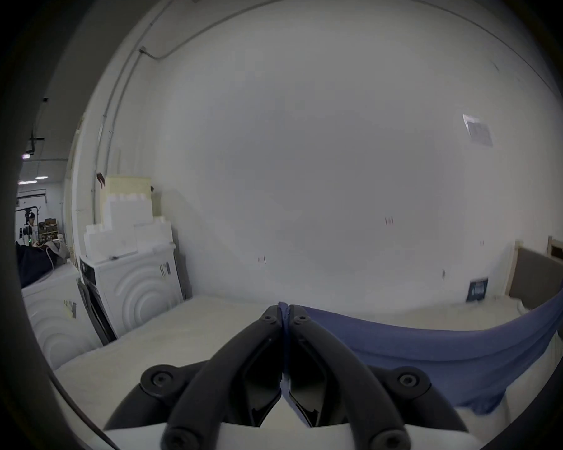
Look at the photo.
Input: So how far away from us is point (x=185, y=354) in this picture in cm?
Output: About 47.4 centimetres.
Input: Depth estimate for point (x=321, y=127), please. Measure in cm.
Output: About 76.1 centimetres.
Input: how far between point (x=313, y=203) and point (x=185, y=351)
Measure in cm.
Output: About 84.6 centimetres.
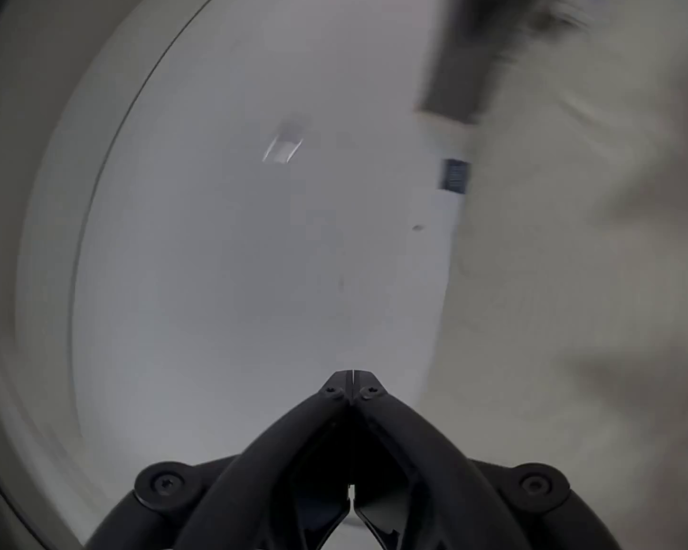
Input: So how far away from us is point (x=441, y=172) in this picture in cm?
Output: About 119.2 centimetres.
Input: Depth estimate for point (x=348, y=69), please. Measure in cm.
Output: About 129.5 centimetres.
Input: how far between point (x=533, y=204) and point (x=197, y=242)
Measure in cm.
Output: About 151.0 centimetres.
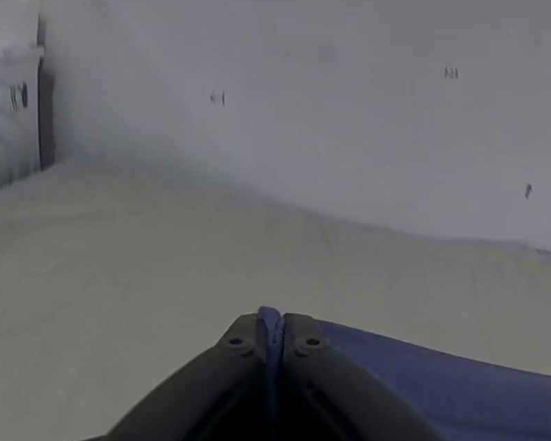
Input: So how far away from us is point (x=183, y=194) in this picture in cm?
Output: About 106.5 centimetres.
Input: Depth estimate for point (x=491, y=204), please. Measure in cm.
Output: About 107.4 centimetres.
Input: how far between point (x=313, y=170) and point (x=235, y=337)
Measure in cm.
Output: About 105.4 centimetres.
